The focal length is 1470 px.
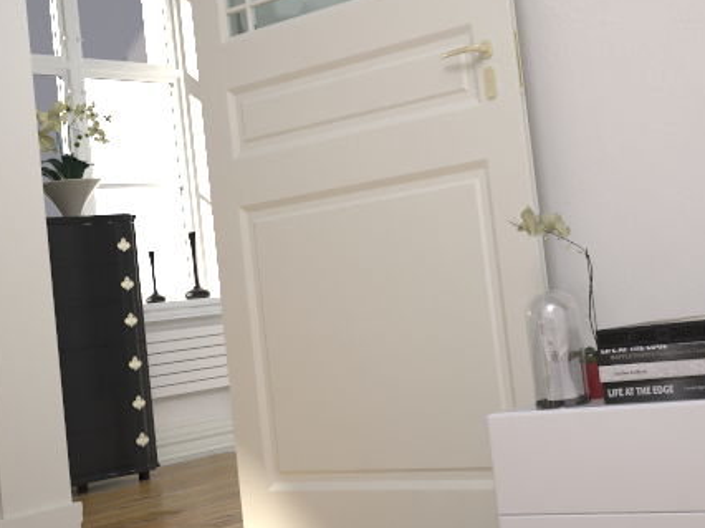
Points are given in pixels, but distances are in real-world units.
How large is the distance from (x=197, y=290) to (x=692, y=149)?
530 centimetres

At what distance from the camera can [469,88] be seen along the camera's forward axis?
3381 mm

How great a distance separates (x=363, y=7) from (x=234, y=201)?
687 millimetres

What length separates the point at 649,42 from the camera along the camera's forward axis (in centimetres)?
324

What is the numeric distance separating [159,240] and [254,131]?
460cm

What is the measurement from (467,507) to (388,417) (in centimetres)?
31

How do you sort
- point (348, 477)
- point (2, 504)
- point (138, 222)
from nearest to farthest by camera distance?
point (348, 477) < point (2, 504) < point (138, 222)

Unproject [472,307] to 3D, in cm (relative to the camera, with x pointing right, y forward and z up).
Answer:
(28, 341, -10)

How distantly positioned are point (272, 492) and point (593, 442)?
1.34 metres

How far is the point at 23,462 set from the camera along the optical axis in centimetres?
484

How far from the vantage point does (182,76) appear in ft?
28.3

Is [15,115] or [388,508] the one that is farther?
[15,115]

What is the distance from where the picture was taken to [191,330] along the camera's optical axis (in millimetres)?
7862

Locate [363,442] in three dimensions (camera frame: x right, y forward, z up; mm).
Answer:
(30, 3687, -441)

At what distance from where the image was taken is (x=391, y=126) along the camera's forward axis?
3.55 m

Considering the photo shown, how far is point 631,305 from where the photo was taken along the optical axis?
3309 millimetres

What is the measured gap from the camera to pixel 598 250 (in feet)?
11.0

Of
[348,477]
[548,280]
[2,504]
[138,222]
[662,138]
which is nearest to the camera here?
[662,138]

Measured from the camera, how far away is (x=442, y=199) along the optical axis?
3453 mm

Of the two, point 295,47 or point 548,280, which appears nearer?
point 548,280

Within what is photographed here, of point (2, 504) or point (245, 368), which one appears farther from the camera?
point (2, 504)

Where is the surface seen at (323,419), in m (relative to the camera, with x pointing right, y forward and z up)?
(-0.07, 3.78, -0.39)

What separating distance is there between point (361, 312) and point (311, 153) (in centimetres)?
43
